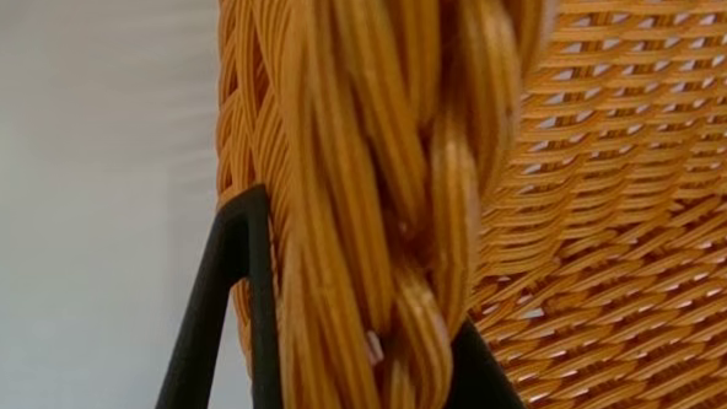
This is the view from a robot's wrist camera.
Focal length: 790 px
i need the depth for point (52, 238)
Report lengths in cm. Round it.
18
From the camera, how far is point (14, 76) (cm)? Round it.
16
Find the distance between point (198, 146) and point (91, 182). Report lengths in cm. Round it.
3
Tell me how far into the scene point (44, 249) sits, measured from the camera. Report lengths in cm. Round it.
18
Checking: how far is point (143, 323) from my camera right now (cm)? Round it.
20
